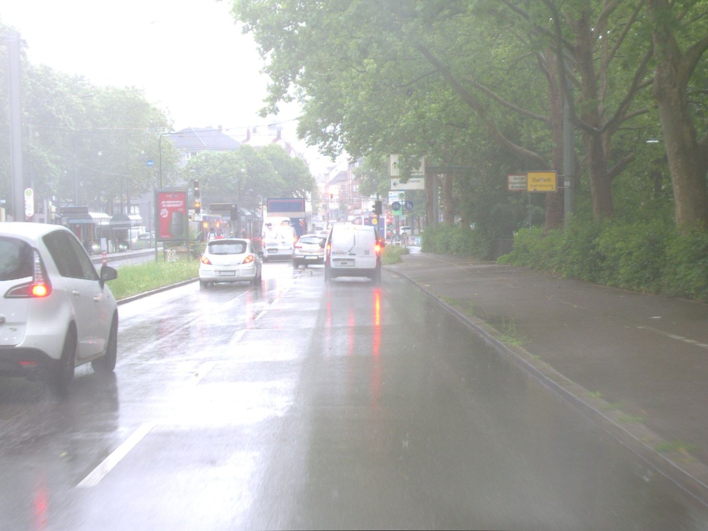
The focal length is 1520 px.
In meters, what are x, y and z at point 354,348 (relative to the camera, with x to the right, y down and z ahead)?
(0.02, 2.49, 46.00)

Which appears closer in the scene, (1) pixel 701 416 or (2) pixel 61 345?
(1) pixel 701 416

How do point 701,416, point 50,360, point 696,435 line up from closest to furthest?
1. point 696,435
2. point 701,416
3. point 50,360

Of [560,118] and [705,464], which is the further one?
[560,118]

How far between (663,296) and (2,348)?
20473 millimetres

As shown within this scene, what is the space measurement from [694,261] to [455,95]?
30.8 meters

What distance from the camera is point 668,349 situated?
61.1ft

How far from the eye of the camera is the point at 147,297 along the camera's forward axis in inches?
1431

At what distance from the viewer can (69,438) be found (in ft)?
44.2

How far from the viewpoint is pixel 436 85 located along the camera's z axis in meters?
56.4

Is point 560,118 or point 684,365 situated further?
point 560,118

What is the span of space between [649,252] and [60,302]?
69.4 ft

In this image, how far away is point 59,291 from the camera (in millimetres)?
13617

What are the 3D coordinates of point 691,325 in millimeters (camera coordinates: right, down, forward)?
(5001, 876, 22400)

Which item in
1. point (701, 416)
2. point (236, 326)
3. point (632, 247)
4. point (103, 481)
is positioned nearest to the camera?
point (103, 481)

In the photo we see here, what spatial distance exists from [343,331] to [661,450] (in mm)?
35609

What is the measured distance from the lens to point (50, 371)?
1341cm

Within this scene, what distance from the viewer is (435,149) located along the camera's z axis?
65.4m

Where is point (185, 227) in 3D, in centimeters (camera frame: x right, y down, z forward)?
(-644, -145, 5806)

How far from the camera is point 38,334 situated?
13.3 metres

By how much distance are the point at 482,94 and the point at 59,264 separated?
39.5 meters

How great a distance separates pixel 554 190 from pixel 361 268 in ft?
21.2

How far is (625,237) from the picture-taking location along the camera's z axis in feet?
119
